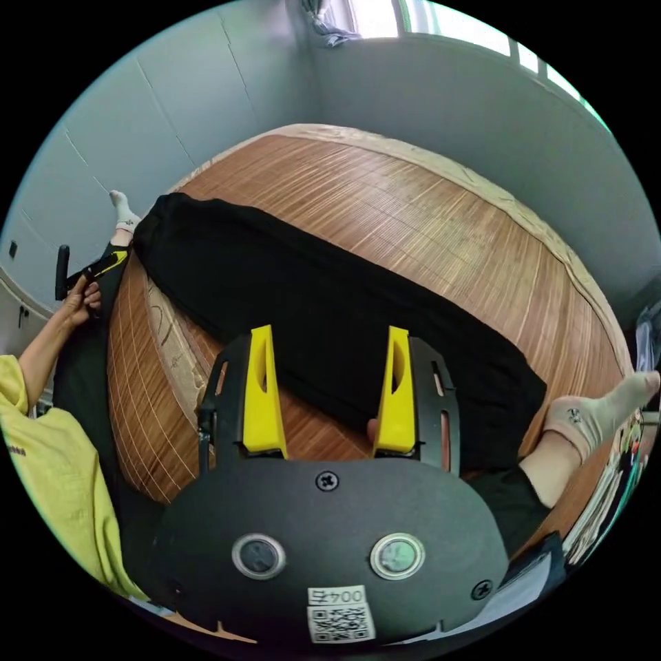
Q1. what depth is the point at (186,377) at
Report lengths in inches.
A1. 9.6 inches.

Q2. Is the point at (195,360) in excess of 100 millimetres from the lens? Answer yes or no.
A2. Yes.

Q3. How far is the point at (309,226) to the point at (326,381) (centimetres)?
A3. 26.8 centimetres.

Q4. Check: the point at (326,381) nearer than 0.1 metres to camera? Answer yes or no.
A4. No.

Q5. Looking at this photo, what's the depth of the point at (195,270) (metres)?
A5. 0.302 metres.

